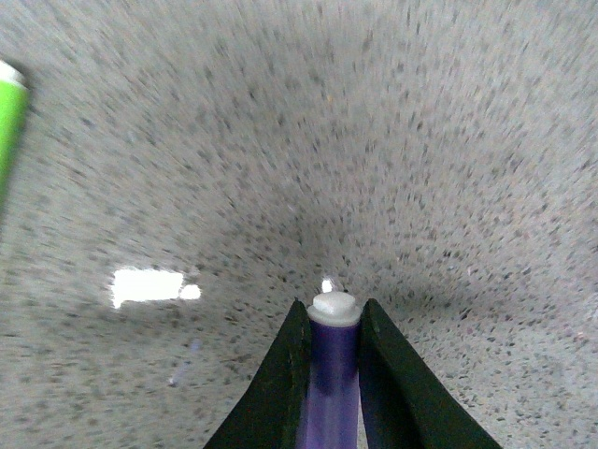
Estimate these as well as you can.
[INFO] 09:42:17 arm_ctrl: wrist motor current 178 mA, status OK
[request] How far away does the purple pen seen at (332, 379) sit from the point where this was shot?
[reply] 8.6 centimetres.
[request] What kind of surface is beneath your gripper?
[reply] A speckled grey, stone-like surface
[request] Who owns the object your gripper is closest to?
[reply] I can't tell who owns it from a photo.
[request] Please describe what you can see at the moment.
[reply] I see a speckled grey surface with a bright reflection of a light on it. My dark gripper fingers are around a purple, pen-like object with a whitish end, near the bottom of the view. Part of a bright green object with a white end shows at the left edge.
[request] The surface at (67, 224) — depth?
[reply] 12.0 centimetres.
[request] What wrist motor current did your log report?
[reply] The log reported a wrist motor current of 178 mA.
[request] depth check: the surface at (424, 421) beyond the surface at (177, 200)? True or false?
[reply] False.
